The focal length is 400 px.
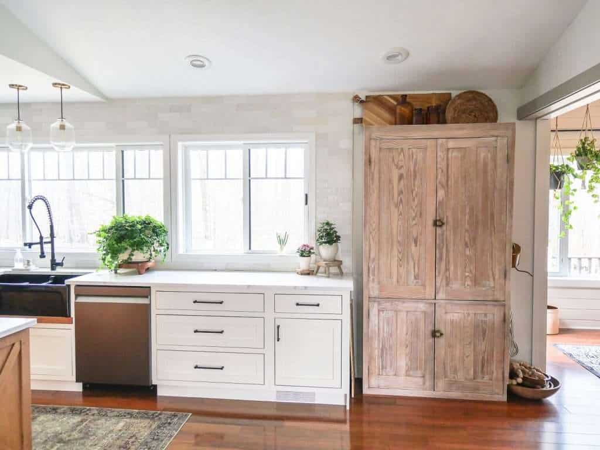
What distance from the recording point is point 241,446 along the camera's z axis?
2.39 metres

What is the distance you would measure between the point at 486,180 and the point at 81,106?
3.46 metres

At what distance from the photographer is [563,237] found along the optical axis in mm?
4918

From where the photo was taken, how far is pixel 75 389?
311cm

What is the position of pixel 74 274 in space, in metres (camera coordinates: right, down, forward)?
(-1.88, 0.41, 3.35)

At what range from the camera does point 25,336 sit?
1939 millimetres

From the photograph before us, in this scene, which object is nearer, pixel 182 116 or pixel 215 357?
pixel 215 357

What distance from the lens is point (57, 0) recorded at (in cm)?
248

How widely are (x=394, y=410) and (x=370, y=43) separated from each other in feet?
8.37

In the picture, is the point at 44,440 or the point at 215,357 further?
the point at 215,357

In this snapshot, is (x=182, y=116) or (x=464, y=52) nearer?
(x=464, y=52)

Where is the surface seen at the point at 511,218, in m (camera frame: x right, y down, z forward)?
(1.48, -0.04, 2.82)

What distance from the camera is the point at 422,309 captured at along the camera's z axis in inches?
116

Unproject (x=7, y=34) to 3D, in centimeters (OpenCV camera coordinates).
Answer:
(-184, -119, 253)

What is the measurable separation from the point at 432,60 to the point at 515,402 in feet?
8.37

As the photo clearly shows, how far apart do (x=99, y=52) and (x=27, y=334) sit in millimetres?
2076

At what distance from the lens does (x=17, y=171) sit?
3.86 meters

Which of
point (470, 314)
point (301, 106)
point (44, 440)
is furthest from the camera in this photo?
point (301, 106)

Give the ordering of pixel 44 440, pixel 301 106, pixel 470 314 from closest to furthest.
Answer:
1. pixel 44 440
2. pixel 470 314
3. pixel 301 106

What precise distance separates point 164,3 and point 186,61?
1.89 feet

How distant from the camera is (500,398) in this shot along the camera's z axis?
2.90 m

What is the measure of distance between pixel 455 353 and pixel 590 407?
3.32 ft

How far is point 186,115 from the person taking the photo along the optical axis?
354 cm
